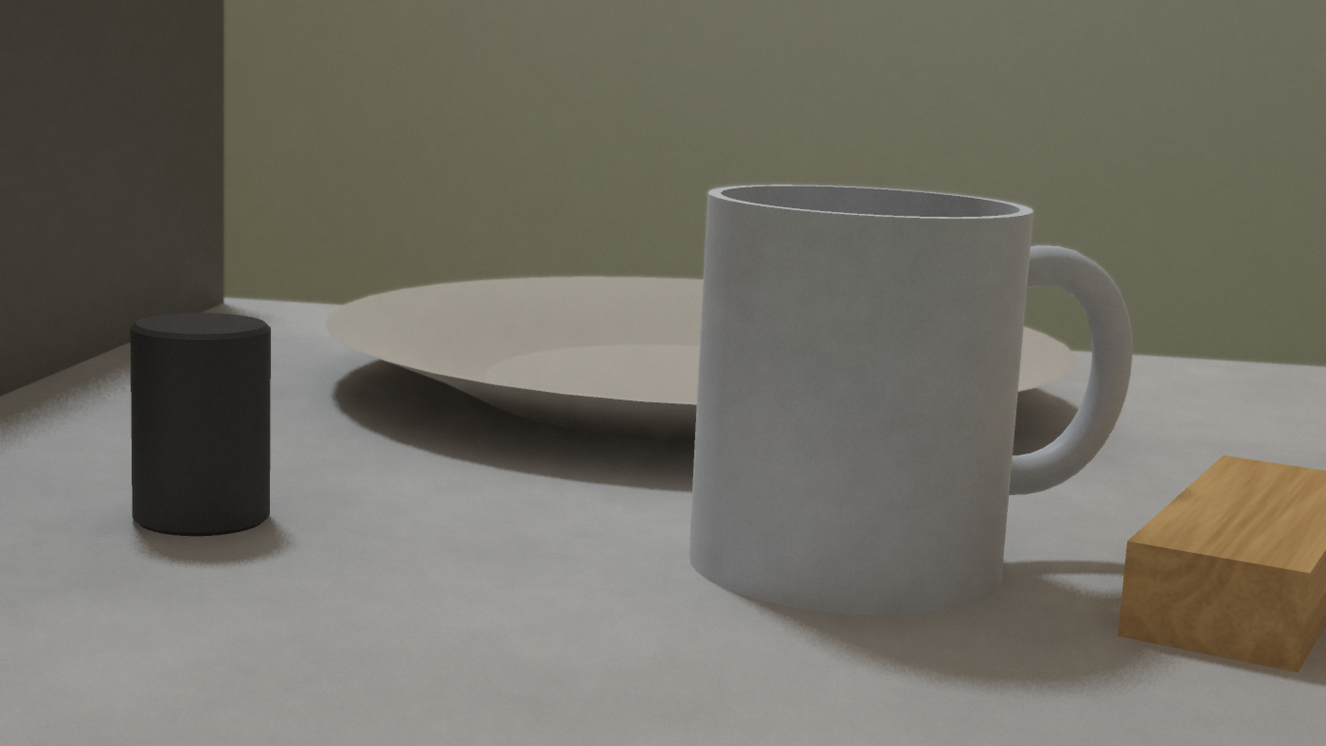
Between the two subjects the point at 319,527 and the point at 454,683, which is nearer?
the point at 454,683

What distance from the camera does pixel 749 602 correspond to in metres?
0.401

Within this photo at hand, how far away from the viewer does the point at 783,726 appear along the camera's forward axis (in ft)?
1.083

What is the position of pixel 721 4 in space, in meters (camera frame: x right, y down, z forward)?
(0.104, -0.661, 3.169)

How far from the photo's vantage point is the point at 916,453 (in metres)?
0.391

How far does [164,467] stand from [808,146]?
2796mm

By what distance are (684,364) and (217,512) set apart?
0.265 metres

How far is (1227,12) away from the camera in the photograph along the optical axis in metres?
2.915

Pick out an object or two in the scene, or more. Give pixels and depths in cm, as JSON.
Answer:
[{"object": "cylinder", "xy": [200, 423], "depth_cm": 42.5}, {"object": "block", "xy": [1233, 566], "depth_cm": 37.6}]

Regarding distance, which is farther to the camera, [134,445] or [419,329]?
[419,329]

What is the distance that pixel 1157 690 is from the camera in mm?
358

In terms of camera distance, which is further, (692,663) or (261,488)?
(261,488)

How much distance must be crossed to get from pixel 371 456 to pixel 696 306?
24.4 cm

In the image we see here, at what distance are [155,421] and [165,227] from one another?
11.72 inches

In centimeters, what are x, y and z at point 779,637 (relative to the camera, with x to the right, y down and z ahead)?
(2.5, 5.7, 37.9)

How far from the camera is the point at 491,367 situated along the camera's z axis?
25.21 inches

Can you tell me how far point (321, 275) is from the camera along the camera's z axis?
3.503 meters

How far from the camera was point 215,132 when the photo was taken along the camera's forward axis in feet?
2.476
